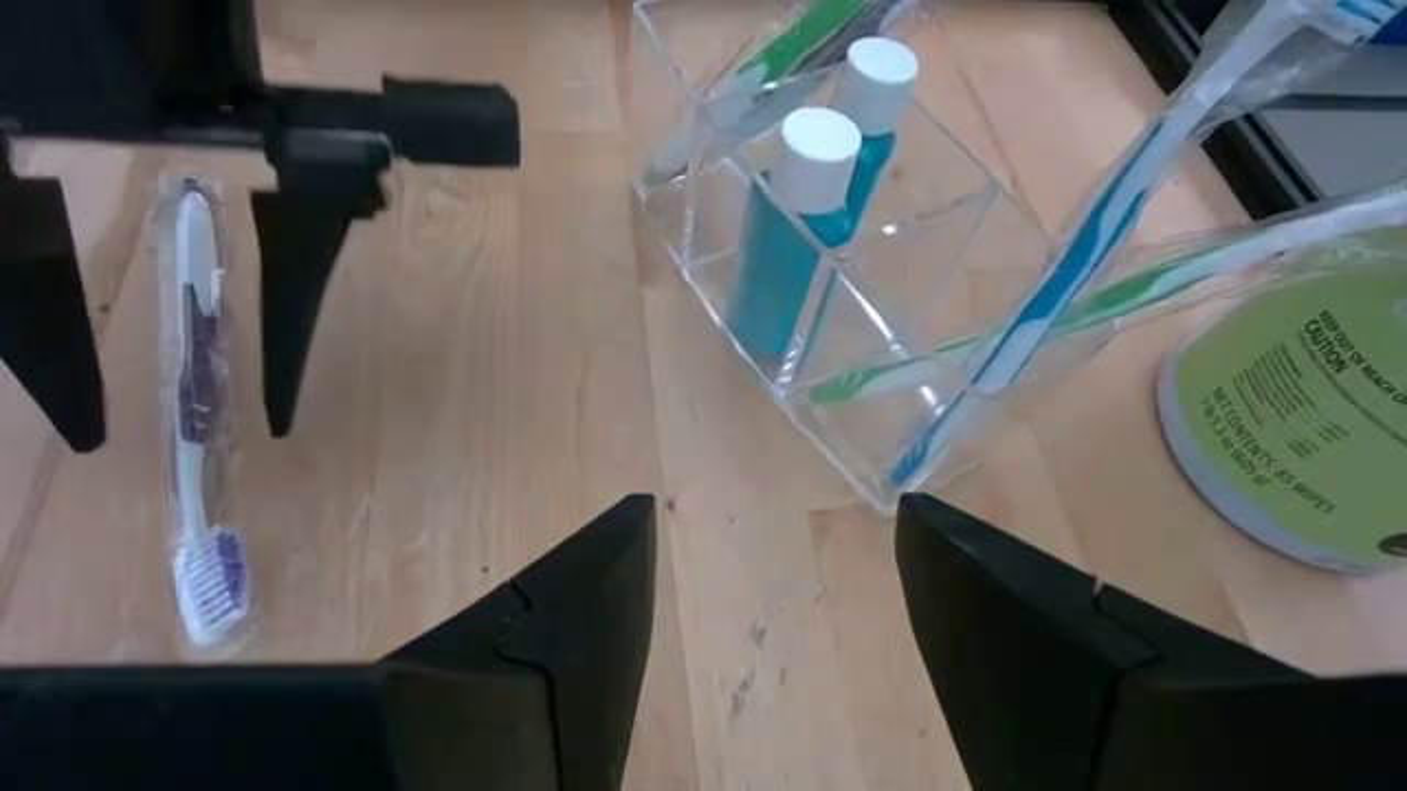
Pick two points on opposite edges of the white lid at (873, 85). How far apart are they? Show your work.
Actual size: about 2.2 cm
Opposite edges: (839, 74), (908, 97)
Size in pixels = sqrt((908 - 839)^2 + (97 - 74)^2) = 73 px
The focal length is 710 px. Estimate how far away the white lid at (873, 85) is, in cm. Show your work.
Distance = focal length * actual size / size in pixels = 710 * 2.2 / 73 = 21.4 cm
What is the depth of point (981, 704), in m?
0.080
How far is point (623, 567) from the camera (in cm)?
8.0
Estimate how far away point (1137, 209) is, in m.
0.156
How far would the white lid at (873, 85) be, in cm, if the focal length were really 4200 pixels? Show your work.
Distance = focal length * actual size / size in pixels = 4200 * 2.2 / 73 = 126.6 cm
